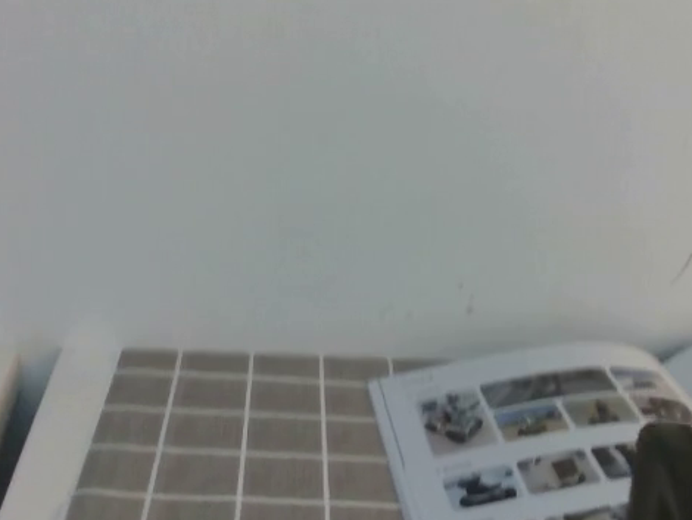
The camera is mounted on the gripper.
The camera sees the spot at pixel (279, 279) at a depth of 0.636 m.
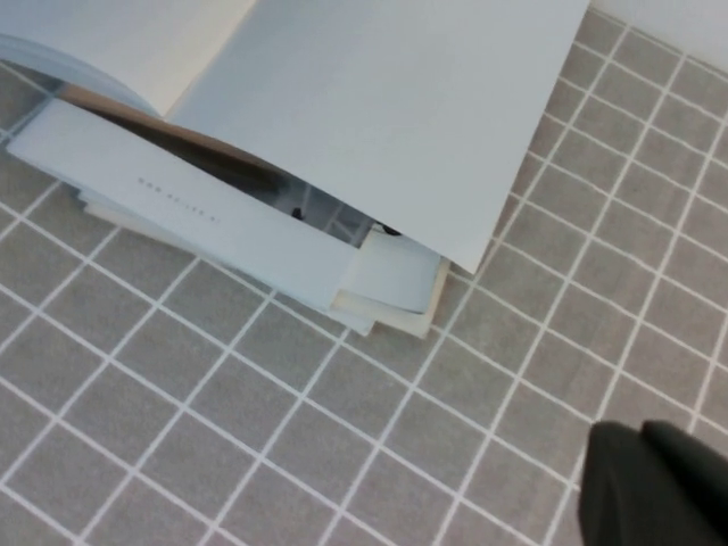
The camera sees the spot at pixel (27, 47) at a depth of 0.430 m.
